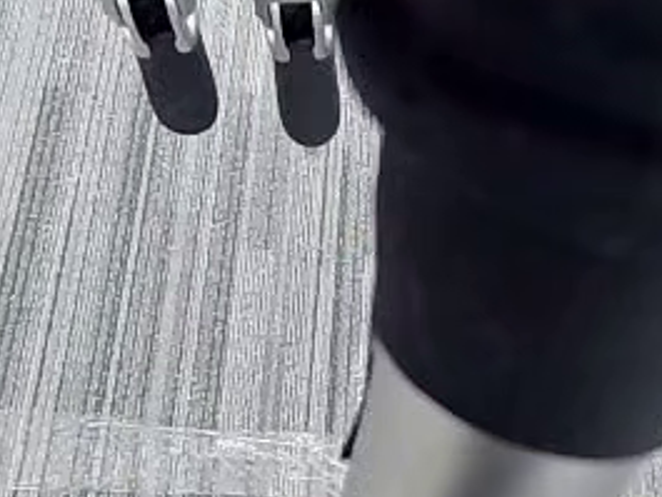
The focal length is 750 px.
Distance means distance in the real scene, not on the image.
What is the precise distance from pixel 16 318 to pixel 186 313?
12.3 centimetres

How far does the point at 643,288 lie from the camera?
0.185 ft

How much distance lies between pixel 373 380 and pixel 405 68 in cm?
3.4

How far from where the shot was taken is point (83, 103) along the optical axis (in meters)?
0.666

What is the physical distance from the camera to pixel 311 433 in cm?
59.6

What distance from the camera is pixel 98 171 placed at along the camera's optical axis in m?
0.647

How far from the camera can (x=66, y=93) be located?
667 millimetres

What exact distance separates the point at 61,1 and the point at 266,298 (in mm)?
323

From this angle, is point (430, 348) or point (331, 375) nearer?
point (430, 348)

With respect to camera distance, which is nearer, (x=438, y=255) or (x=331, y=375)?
(x=438, y=255)

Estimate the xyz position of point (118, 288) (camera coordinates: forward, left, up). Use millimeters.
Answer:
(613, 165, -32)

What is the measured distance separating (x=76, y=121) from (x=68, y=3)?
0.388 feet

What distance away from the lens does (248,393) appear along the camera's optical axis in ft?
1.968

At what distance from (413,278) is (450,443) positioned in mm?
17

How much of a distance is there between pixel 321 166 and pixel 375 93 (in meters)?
0.627

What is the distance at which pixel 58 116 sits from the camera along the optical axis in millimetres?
658

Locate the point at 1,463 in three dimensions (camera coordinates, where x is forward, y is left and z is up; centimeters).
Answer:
(55.7, 23.3, -15.3)

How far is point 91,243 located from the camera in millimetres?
623

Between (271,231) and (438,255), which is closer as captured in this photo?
(438,255)

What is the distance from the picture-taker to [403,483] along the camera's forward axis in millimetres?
77

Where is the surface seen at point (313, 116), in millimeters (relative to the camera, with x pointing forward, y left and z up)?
(184, 4, 32)
